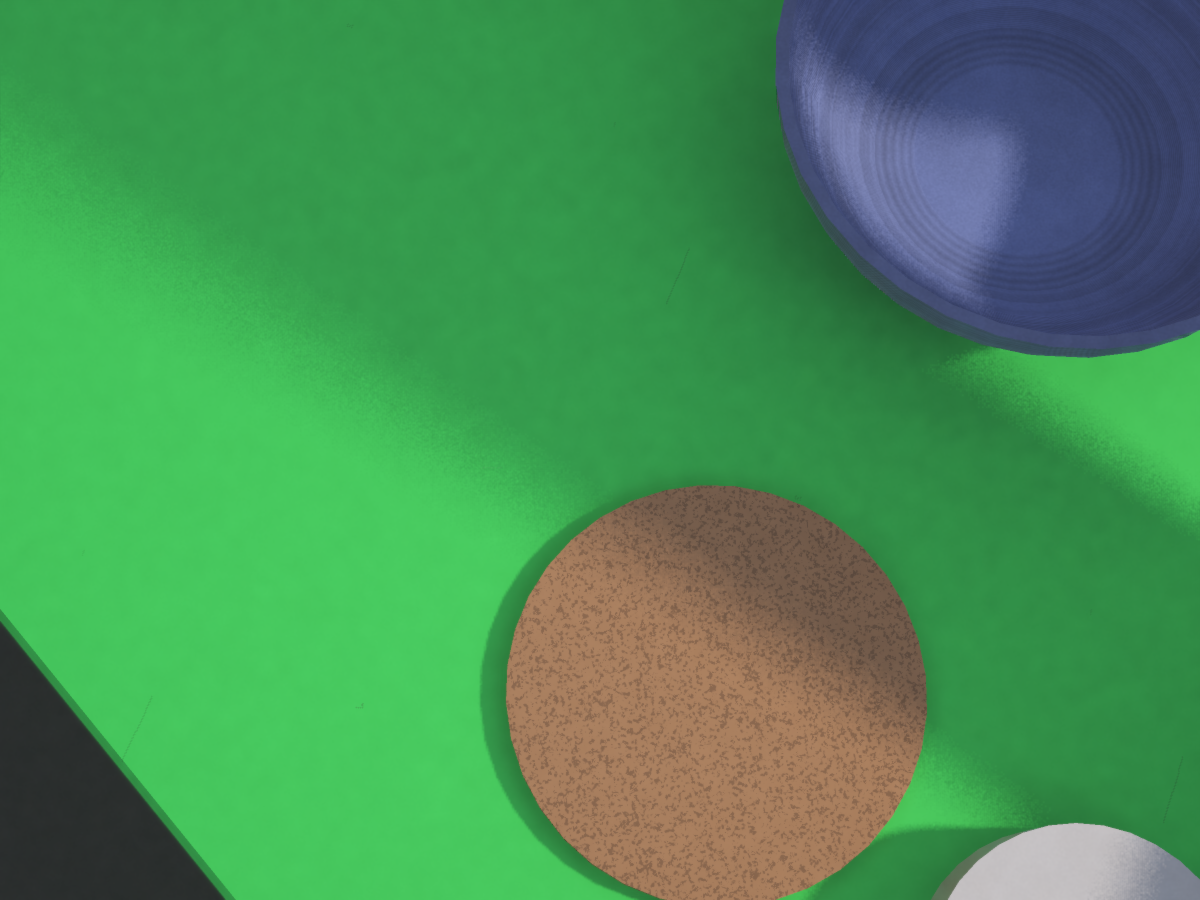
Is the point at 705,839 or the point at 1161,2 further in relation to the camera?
the point at 1161,2

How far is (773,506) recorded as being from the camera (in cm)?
40.9

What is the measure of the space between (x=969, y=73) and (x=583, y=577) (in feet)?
0.55

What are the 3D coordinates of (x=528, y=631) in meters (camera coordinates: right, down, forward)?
(-0.017, 0.043, 0.399)

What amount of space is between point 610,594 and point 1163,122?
188 millimetres

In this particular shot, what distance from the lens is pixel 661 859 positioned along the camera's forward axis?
38.6 centimetres

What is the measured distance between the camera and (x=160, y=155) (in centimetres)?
43.5

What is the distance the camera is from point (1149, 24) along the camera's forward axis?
0.44m

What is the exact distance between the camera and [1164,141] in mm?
435

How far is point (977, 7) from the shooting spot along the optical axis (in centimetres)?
44.2

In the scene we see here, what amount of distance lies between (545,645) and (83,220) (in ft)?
0.53

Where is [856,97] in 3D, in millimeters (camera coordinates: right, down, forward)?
(65, -90, 432)

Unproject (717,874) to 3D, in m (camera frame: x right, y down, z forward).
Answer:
(0.027, 0.096, 0.385)

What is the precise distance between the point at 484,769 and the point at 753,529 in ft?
0.28

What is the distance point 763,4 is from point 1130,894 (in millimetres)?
241

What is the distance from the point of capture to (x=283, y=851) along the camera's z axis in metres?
0.39

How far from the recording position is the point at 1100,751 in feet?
1.31

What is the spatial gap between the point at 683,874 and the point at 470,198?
6.91 inches

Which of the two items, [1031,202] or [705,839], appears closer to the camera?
[705,839]

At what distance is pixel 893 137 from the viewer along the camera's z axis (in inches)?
17.14
